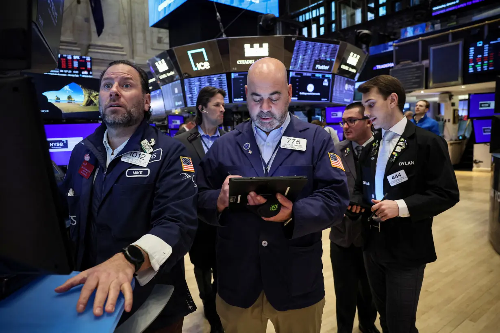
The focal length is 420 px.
(1) Depth reading at the lanyard?
(a) 2.59 metres
(b) 1.49 metres
Solution: b
(2) Along the viewing direction, how far away is the navy trading jacket @ (133, 206)?
(a) 1.26 metres
(b) 2.57 metres
Solution: a
(3) Which has the lower depth value, the white shirt cuff @ (154, 255) or the eyeglasses?
(a) the white shirt cuff
(b) the eyeglasses
Solution: a
(4) What's the distance to the tablet computer from the camera position?
(a) 0.66 metres
(b) 1.25 metres
Solution: b
(5) what depth is the spot at (306, 167) at
(a) 0.87 metres
(b) 1.42 metres
Solution: b
(6) From this vantage point, how far off is the spot at (205, 277)?
(a) 1.17 metres
(b) 2.43 metres
(c) 0.57 metres
(d) 0.27 metres
Solution: b
